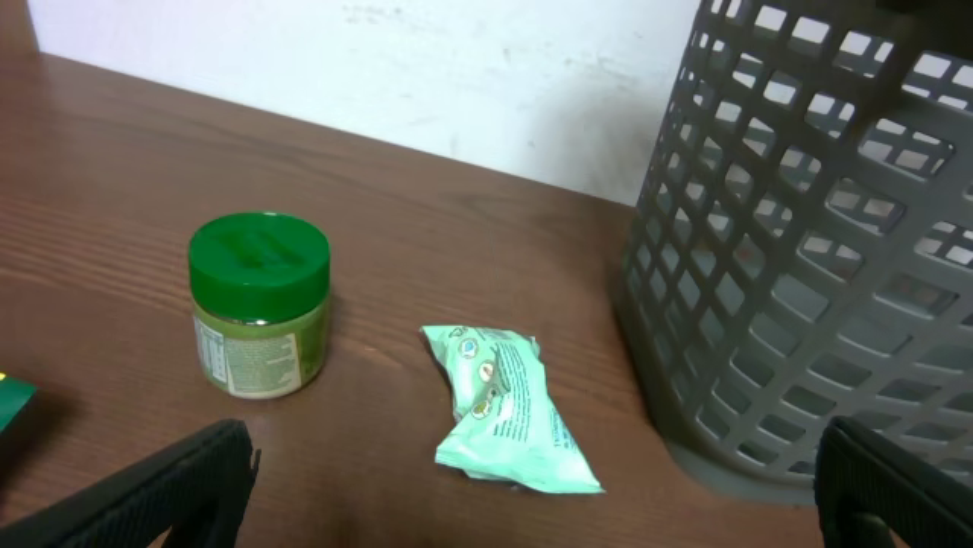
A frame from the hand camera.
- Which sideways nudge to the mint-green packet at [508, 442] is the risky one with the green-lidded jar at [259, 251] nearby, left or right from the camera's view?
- Left.
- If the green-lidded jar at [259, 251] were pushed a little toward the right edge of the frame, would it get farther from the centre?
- No.
